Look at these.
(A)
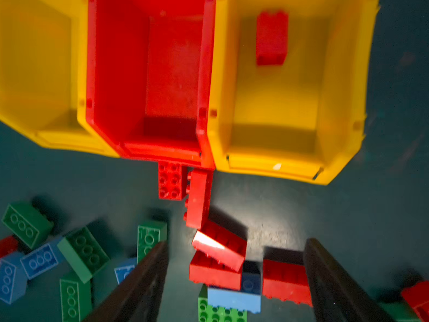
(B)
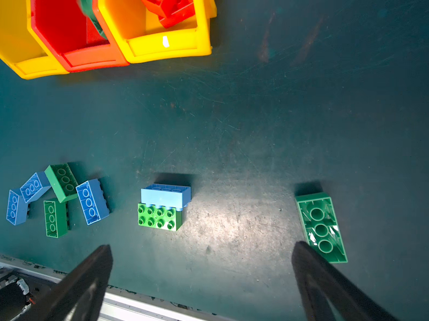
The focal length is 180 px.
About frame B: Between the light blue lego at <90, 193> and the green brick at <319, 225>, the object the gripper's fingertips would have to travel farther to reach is the light blue lego.
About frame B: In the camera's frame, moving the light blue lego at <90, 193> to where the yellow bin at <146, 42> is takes 11.3 cm right, 19.2 cm up and 7.7 cm back.
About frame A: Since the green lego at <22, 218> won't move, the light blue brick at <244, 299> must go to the left in the image to meet it.
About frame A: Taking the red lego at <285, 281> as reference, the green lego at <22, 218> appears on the left side in the photo.
